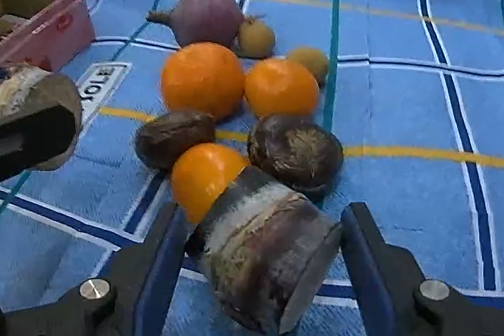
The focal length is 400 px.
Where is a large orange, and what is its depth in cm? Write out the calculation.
Pixel: (203, 76)
Opposite edges: (161, 70), (244, 87)
Span in the image = √((244 − 161)² + (87 − 70)²) = 85 px
Physical span ≈ 4.6 cm
Depth = focal length × physical span ÷ span in the image = 400 × 4.6 ÷ 85 = 21.6 cm
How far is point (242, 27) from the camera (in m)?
0.27
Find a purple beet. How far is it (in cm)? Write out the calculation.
Pixel: (207, 14)
Opposite edges: (147, 15), (243, 16)
Span in the image = √((243 − 147)² + (16 − 15)²) = 96 px
Physical span ≈ 6.5 cm
Depth = focal length × physical span ÷ span in the image = 400 × 6.5 ÷ 96 = 27.1 cm
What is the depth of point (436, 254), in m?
0.14
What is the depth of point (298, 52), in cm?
23.2
